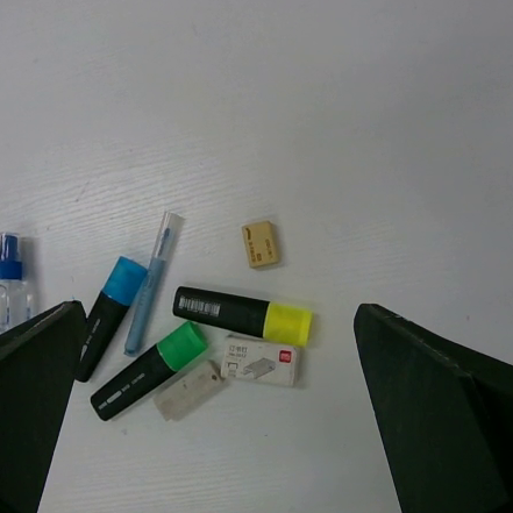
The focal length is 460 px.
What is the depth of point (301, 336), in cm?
32.6
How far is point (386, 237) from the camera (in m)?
0.334
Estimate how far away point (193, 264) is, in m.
0.364
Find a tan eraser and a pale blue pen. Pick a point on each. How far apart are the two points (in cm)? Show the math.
Tan eraser: at (261, 244), depth ≈ 34.3 cm
Pale blue pen: at (170, 223), depth ≈ 36.9 cm
Difference in the image plane ≈ 7.2 cm
Depth difference = 36.9 - 34.3 = 2.6 cm
Total distance = sqrt(difference in the image plane^2 + depth difference^2) = sqrt(7.2^2 + 2.6^2) = 7.7 cm
